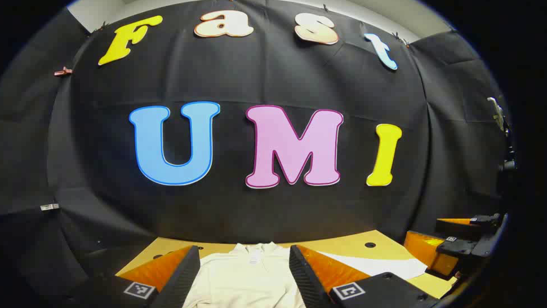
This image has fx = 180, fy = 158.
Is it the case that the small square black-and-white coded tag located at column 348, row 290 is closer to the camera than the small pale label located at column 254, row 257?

yes

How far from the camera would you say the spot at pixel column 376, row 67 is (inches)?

about 24 inches

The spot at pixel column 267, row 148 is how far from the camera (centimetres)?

about 60 centimetres

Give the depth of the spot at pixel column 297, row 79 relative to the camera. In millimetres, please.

about 594 millimetres

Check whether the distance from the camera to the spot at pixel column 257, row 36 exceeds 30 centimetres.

yes

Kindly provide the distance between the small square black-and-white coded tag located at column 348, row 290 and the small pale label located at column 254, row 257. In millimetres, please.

about 628 millimetres

